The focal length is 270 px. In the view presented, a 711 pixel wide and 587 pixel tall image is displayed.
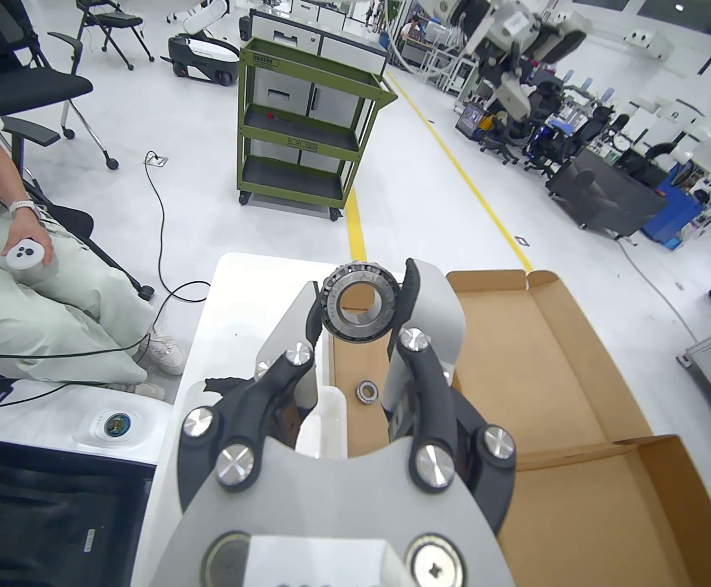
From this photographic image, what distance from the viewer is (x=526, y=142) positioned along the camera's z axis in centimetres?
332.6

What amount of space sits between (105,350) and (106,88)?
2.65 m

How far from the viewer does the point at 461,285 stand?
1.791 feet

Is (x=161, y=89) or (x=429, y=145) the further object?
(x=429, y=145)

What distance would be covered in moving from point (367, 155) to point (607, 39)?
563.1 centimetres

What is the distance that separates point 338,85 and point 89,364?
1338 millimetres

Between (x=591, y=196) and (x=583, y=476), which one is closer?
(x=583, y=476)

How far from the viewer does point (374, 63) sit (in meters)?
1.38

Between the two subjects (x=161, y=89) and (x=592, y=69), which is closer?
(x=161, y=89)

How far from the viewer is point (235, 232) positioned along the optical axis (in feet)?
4.67

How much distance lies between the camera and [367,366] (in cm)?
48.3

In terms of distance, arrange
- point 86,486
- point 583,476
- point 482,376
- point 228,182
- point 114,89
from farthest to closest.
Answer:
1. point 114,89
2. point 228,182
3. point 86,486
4. point 482,376
5. point 583,476

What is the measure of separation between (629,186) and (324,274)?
11.323 feet

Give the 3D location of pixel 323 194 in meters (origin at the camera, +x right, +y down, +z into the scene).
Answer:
(-0.146, -0.518, 1.610)

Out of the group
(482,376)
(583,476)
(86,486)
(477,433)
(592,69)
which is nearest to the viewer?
(477,433)

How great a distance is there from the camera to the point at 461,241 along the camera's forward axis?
1965 mm

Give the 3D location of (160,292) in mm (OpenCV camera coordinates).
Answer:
(-777, 54, 1092)

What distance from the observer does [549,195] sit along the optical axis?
10.411ft

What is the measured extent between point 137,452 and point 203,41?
342.6 cm

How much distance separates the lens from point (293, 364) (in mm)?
83

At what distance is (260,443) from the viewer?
62 mm

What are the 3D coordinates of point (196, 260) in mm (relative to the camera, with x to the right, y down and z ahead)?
(-707, -89, 1243)

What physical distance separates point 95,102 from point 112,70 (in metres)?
0.74
